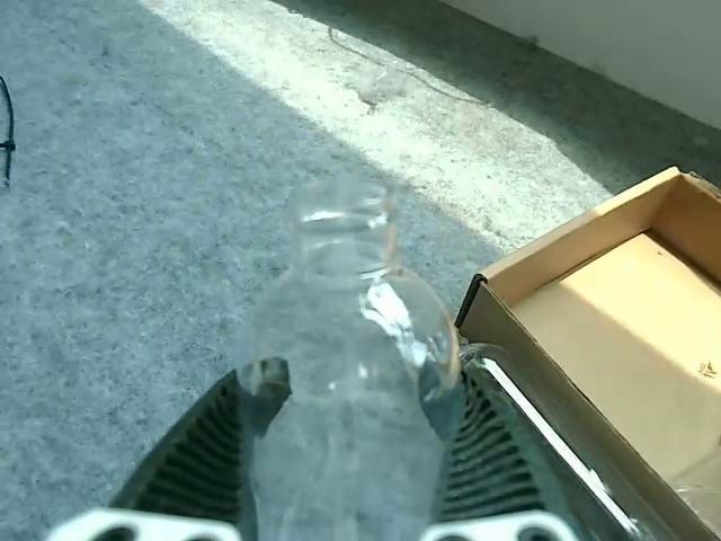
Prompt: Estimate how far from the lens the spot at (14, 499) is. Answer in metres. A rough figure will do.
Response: 0.18 m

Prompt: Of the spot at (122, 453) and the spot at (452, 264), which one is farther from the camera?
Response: the spot at (452, 264)

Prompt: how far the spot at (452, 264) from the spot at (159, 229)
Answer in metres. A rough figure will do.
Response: 0.15 m

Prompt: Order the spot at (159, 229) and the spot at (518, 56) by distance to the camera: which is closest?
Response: the spot at (159, 229)

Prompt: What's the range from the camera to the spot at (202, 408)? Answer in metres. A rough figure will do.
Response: 0.10 m

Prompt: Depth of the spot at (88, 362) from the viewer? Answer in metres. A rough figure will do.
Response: 0.21 m

